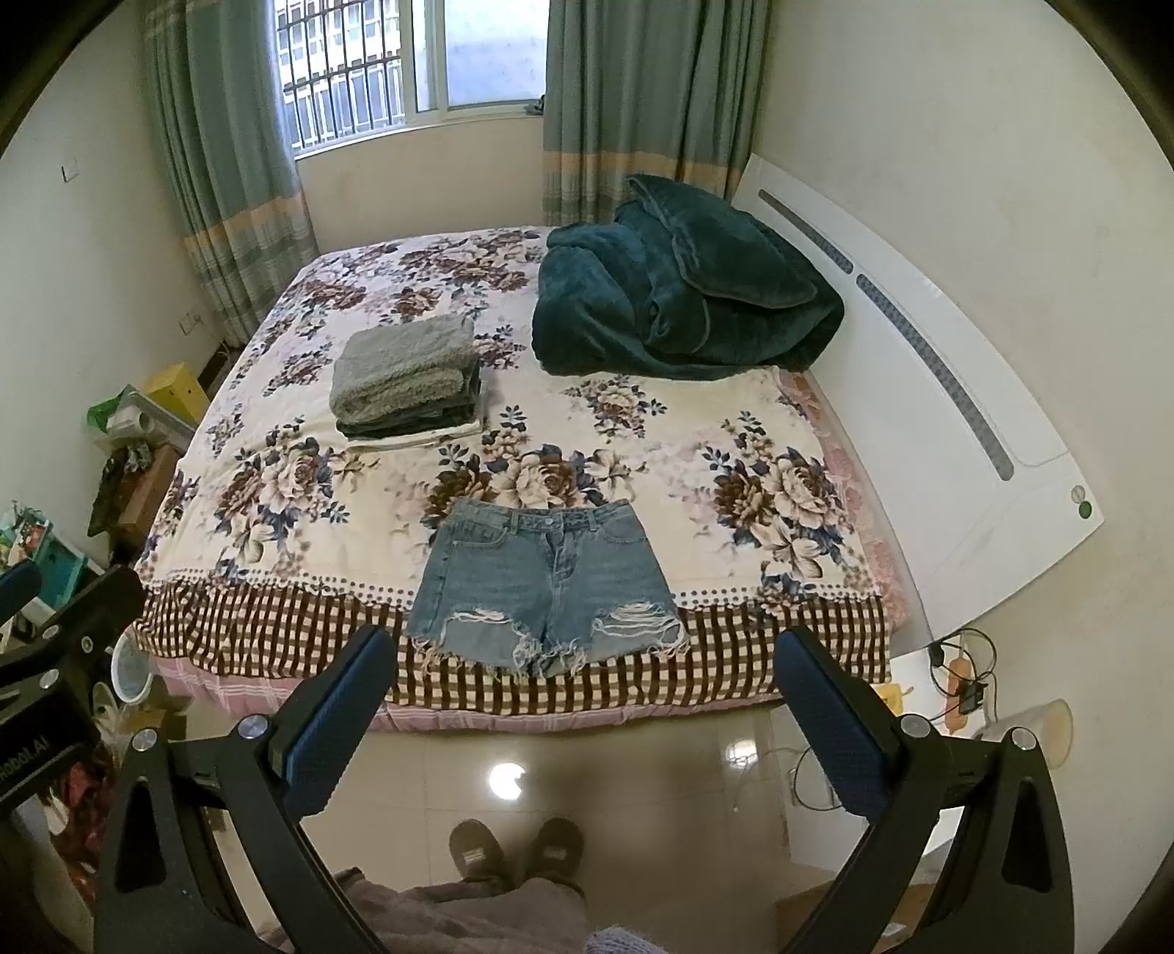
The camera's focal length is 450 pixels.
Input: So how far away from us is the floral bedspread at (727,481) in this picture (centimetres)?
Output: 99.0 centimetres.
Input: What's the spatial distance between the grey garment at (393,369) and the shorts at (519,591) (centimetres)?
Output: 49.8 centimetres.
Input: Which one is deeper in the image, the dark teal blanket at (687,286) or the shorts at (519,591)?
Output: The dark teal blanket.
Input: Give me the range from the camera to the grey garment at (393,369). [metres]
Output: 0.815 metres.
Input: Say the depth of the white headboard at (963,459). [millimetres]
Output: 731 millimetres.
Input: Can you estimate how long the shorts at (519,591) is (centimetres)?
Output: 46.7 centimetres.
